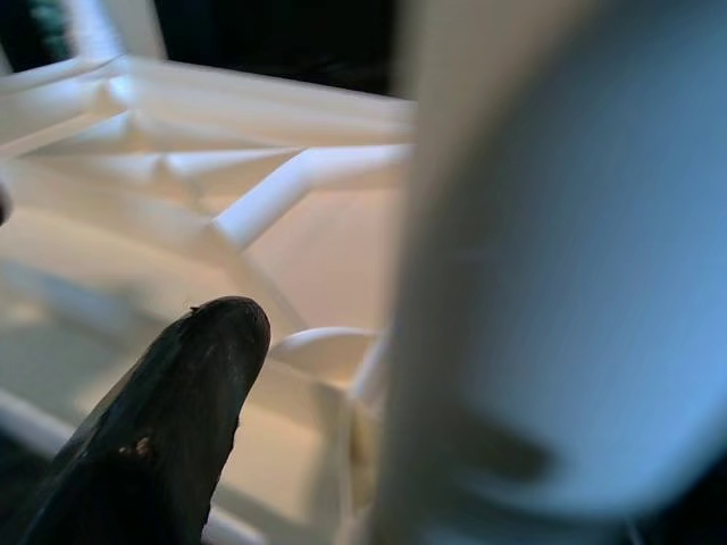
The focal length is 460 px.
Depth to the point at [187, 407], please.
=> 0.066m
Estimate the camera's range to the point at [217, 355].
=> 0.077m
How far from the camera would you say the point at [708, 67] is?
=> 0.048m
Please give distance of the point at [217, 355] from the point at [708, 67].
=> 0.076m
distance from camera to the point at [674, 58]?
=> 0.049m
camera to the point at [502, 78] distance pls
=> 0.061m
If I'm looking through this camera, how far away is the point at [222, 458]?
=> 0.073m
